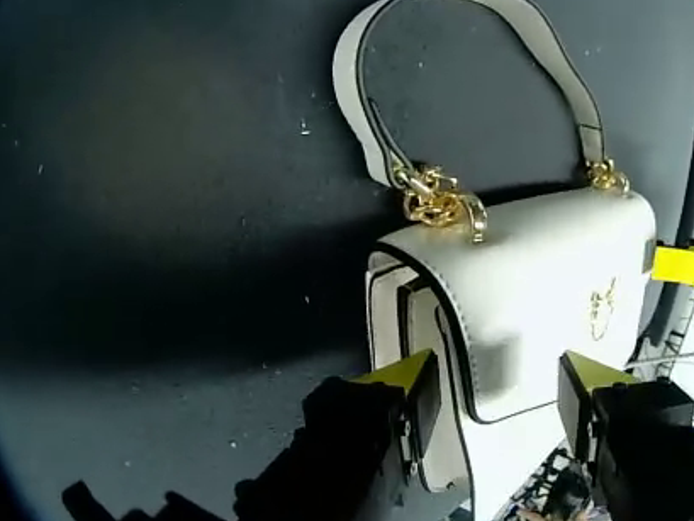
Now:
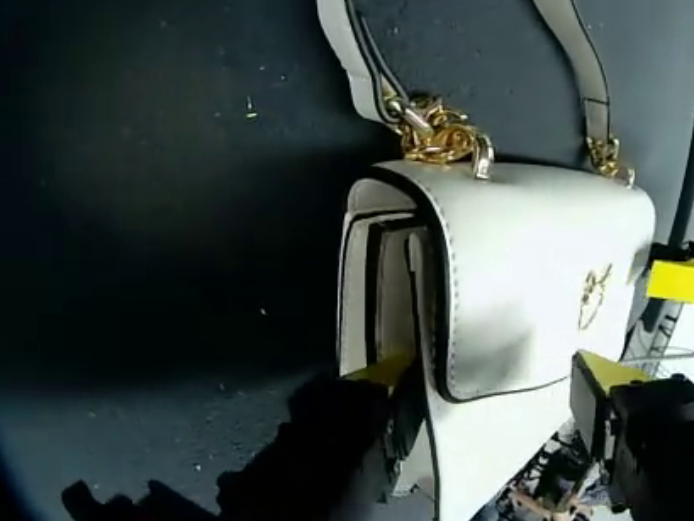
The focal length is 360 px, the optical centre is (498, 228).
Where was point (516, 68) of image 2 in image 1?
[513, 102]
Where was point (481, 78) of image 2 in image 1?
[483, 113]
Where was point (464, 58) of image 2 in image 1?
[468, 96]
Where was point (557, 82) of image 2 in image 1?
[551, 111]
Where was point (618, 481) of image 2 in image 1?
on the gripper
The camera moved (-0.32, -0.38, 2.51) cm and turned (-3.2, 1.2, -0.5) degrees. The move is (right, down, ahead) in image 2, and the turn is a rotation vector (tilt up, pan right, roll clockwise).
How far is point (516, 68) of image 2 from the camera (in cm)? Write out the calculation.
Same point in image 1: (513, 102)
Lens distortion: too large to triangulate
Depth ≈ 14.7 cm
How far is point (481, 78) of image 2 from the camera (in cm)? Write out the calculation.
Same point in image 1: (483, 113)
Lens distortion: too large to triangulate
Depth ≈ 13.3 cm
